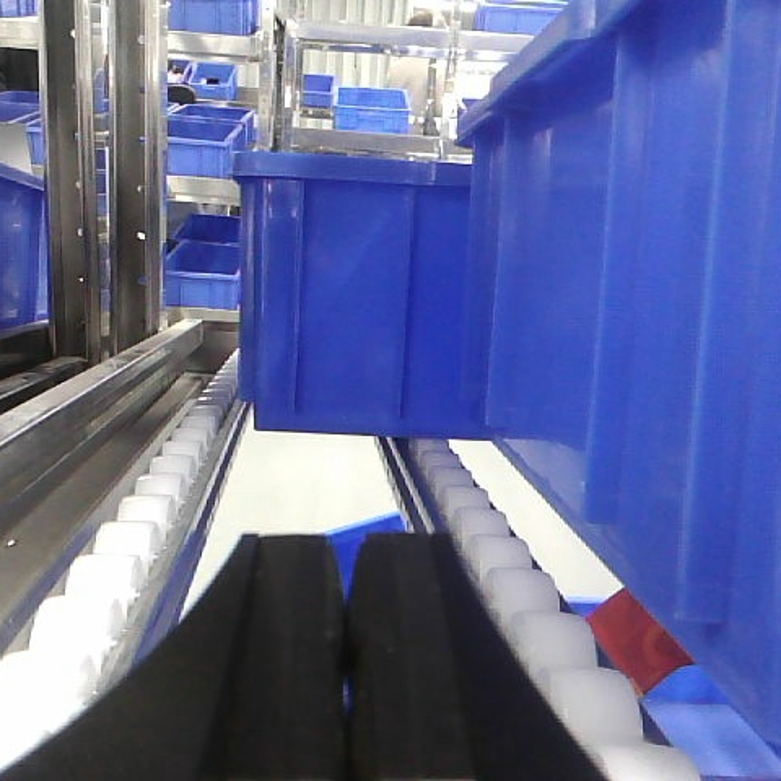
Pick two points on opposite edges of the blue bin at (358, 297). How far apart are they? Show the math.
Real size ≈ 17.6 cm
Endpoints: (356, 431), (362, 158)
Size in pixels = √((362 − 356)² + (431 − 158)²) = 273 px
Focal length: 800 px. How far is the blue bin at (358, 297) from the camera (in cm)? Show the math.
Depth = focal length × real size ÷ size in pixels = 800 × 17.6 ÷ 273 = 51.6 cm
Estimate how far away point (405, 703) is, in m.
0.074
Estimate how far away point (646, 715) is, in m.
0.244
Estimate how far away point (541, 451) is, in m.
0.342
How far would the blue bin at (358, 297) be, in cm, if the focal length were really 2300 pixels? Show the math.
Depth = focal length × real size ÷ size in pixels = 2300 × 17.6 ÷ 273 = 148.3 cm
